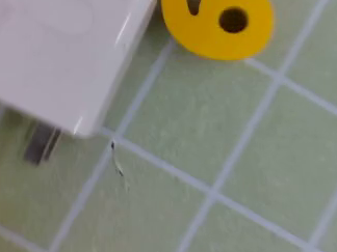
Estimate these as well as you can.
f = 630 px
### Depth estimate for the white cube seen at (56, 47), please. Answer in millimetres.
202 mm

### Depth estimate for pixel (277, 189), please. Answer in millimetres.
228 mm

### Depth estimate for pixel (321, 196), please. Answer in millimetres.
227 mm

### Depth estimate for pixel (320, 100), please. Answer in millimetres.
227 mm

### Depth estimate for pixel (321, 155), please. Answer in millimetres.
227 mm

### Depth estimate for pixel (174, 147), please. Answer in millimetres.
230 mm

